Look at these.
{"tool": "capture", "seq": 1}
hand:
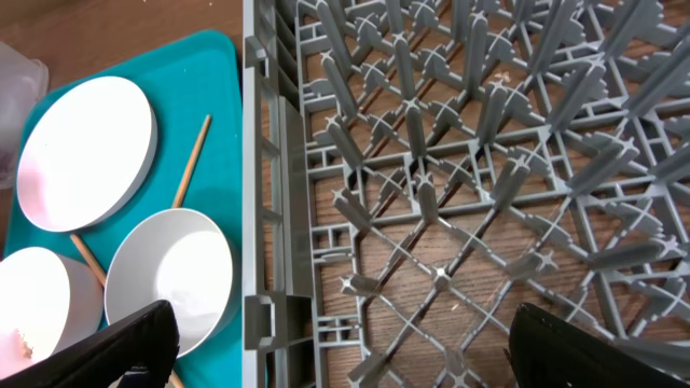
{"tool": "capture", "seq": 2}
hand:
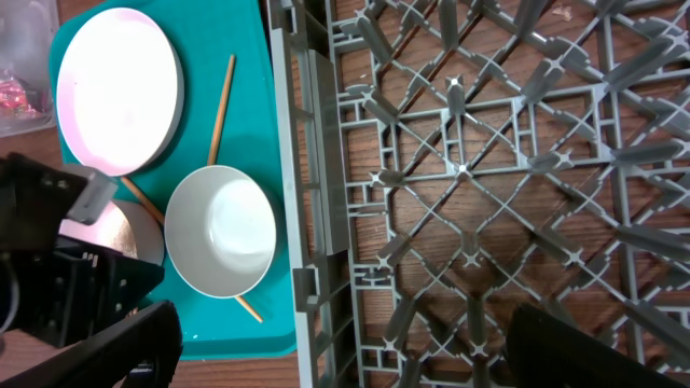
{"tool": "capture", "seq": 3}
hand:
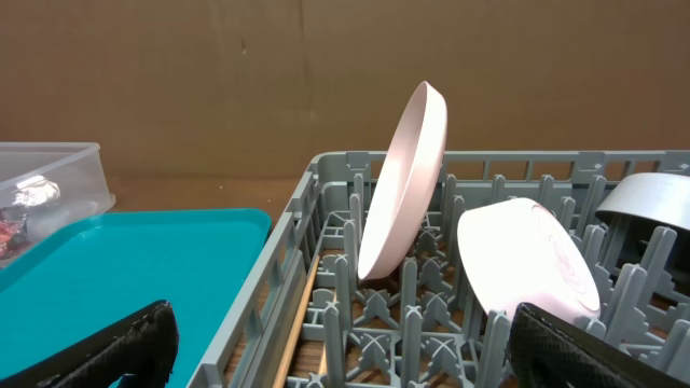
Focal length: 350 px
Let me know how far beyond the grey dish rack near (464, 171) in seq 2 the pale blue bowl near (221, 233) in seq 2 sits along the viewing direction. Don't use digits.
Eight centimetres

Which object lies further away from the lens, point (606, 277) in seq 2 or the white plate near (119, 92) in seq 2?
The white plate near (119, 92) in seq 2

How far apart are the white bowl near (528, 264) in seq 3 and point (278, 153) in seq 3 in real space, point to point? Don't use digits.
Forty-eight centimetres

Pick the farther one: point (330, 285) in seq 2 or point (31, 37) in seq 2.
Point (31, 37) in seq 2

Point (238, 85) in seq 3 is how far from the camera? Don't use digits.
Fifty-nine centimetres

